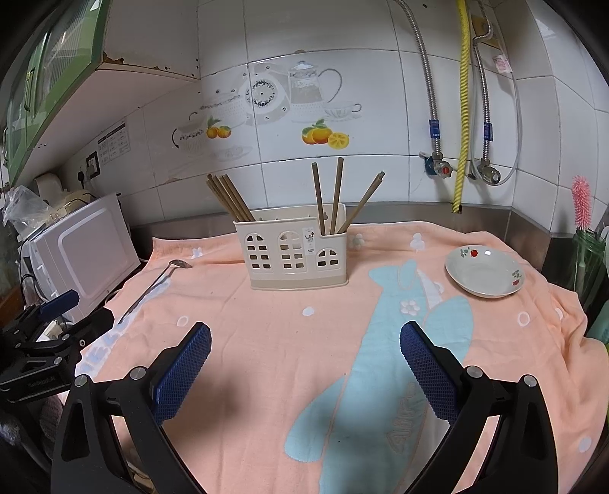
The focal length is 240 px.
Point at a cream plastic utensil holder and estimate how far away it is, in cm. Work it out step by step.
Location: (286, 252)
Endpoints: (243, 252), (345, 243)
Size in the image = √((345 − 243)² + (252 − 243)²) = 102 px
Real size ≈ 18.5 cm
Distance from the camera = focal length × real size / size in the image = 240 × 18.5 / 102 = 43.5 cm
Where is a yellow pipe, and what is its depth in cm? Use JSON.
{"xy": [457, 196], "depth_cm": 44.4}
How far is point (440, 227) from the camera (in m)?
0.466
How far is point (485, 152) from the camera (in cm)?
36.0
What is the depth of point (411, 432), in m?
0.184
